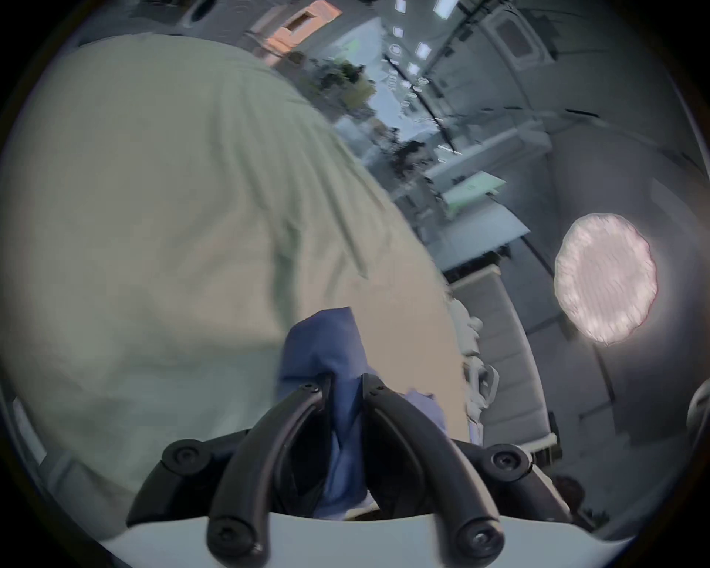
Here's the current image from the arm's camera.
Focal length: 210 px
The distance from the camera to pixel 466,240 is 311 centimetres.
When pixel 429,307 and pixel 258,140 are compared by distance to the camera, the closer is pixel 258,140.
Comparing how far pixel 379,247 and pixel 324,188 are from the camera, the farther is pixel 379,247.
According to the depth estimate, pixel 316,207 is 37 centimetres from the camera.
